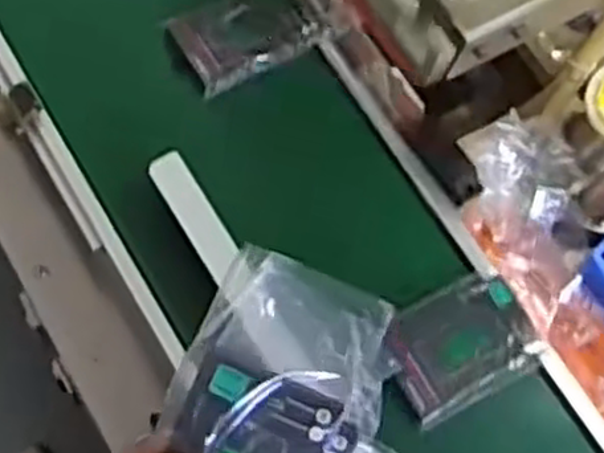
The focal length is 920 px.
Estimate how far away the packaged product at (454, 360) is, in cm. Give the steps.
Opposite edges: (394, 380), (522, 307)
True span ~ 12.8 cm
Apparent span = sqrt((522 - 394)**2 + (380 - 307)**2) = 147 px
Depth = focal length * true span / apparent span = 920 * 12.8 / 147 = 80.1 cm
